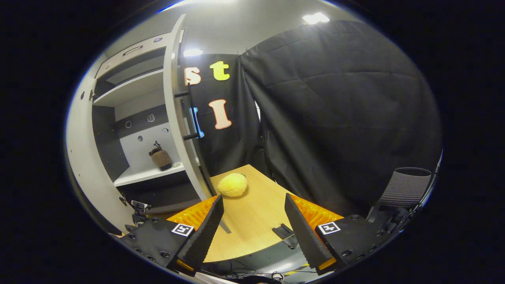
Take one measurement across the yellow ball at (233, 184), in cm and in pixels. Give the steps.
True span ≈ 17.2 cm
Edges: (217, 184), (247, 184)
Span in pixels = 247 − 217 = 30 px
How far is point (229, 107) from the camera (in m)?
1.168
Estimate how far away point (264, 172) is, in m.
1.254
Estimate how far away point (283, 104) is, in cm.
88.3
